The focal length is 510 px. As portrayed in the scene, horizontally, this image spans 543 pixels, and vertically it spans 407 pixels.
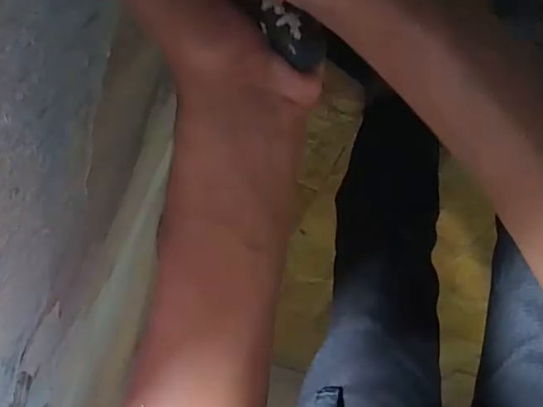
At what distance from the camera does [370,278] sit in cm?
56.5

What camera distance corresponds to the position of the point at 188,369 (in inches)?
8.87

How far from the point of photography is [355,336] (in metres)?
0.52

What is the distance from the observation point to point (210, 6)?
190 mm
